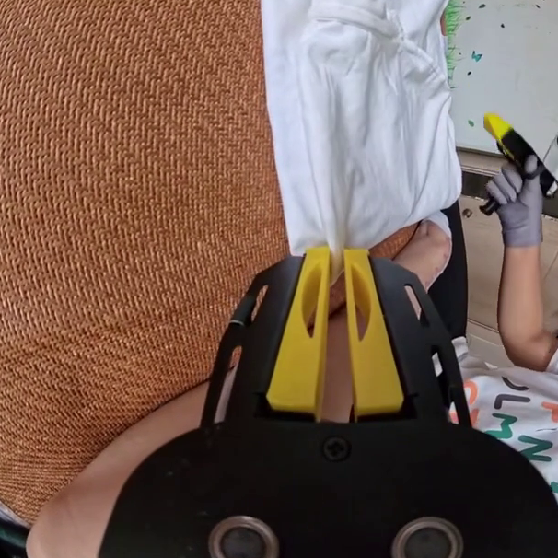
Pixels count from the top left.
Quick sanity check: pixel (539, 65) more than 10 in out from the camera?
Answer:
yes
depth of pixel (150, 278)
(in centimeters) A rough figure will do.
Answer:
about 21 cm
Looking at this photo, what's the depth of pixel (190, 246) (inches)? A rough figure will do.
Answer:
about 9 in
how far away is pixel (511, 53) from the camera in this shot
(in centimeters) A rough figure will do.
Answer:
about 80 cm
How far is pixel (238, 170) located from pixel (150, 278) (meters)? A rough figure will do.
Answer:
about 0.12 m
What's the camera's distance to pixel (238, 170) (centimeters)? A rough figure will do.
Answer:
about 23 cm
